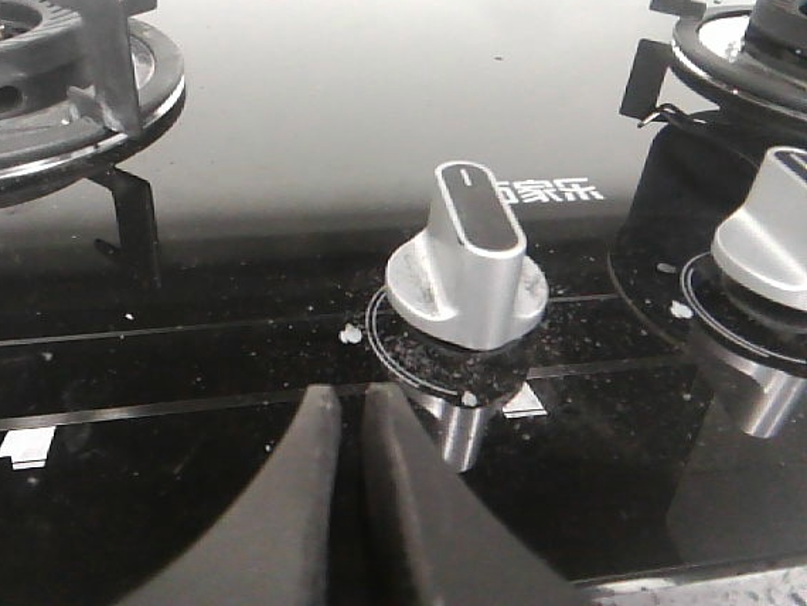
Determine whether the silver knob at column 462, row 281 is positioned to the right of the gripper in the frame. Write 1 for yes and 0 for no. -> 1
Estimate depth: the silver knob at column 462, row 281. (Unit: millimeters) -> 170 mm
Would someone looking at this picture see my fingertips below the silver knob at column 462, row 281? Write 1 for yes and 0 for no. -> 1
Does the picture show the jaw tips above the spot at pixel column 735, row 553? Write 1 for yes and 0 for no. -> 1
